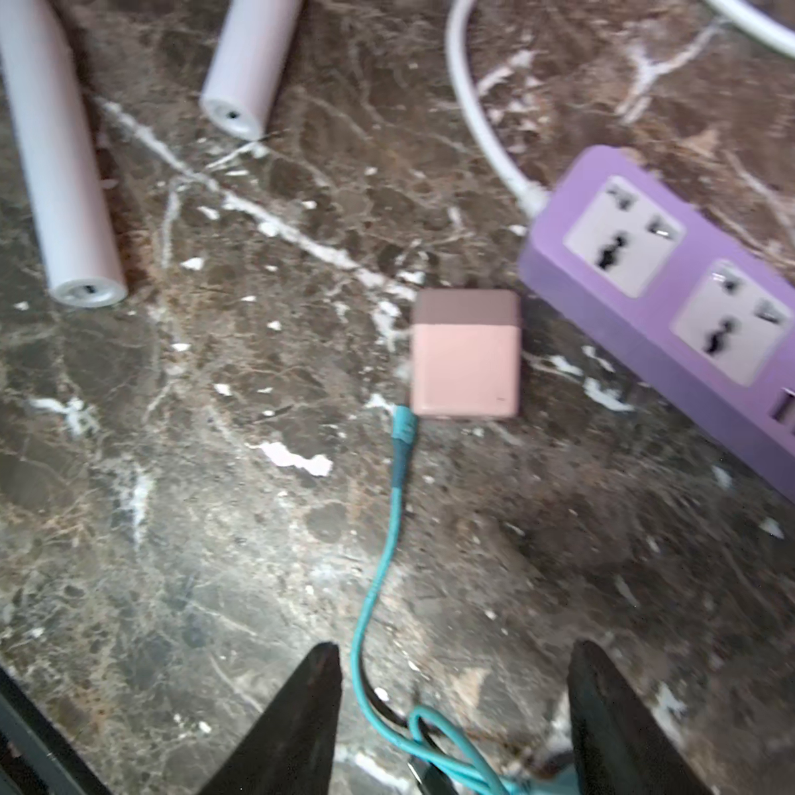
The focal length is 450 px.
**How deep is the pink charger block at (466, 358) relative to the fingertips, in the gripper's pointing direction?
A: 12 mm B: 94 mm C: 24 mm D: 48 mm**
B: 94 mm

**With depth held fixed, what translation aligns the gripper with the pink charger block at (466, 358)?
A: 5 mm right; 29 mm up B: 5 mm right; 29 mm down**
A: 5 mm right; 29 mm up

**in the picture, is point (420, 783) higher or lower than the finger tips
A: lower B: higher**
A: lower

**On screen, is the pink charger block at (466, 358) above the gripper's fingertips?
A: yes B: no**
A: yes

